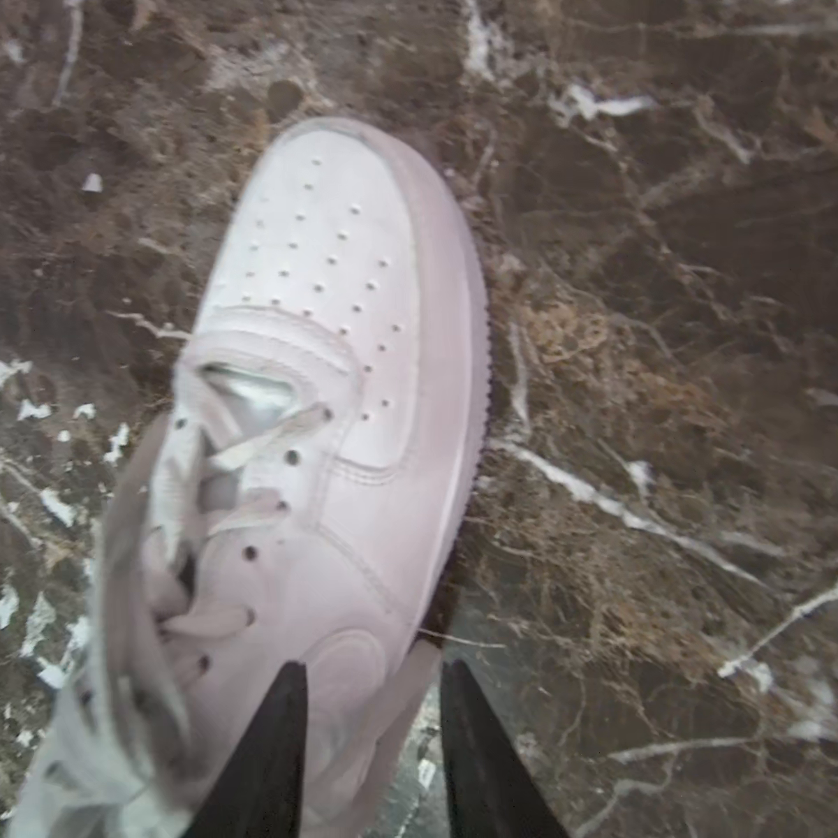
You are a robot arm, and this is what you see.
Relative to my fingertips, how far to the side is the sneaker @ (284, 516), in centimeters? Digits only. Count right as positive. -2.2
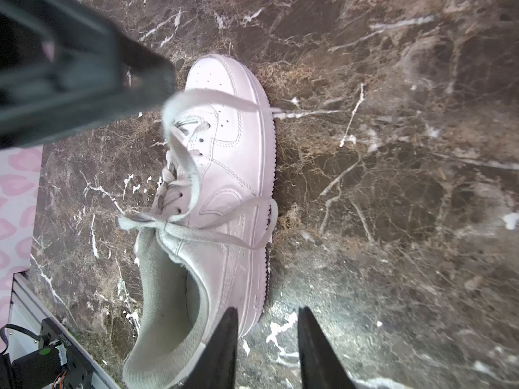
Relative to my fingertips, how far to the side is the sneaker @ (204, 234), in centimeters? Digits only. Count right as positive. -4.5
